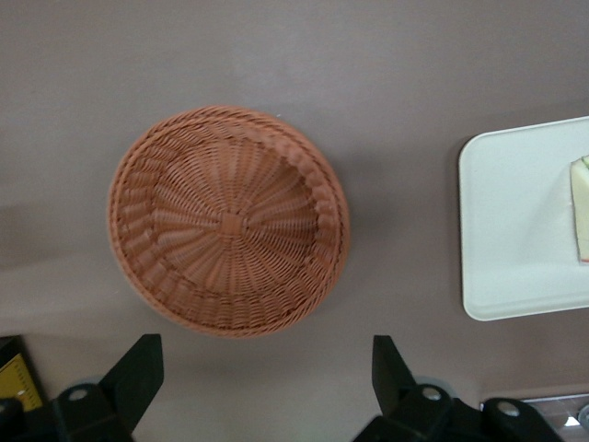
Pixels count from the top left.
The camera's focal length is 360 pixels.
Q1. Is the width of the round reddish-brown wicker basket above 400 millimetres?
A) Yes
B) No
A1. B) No

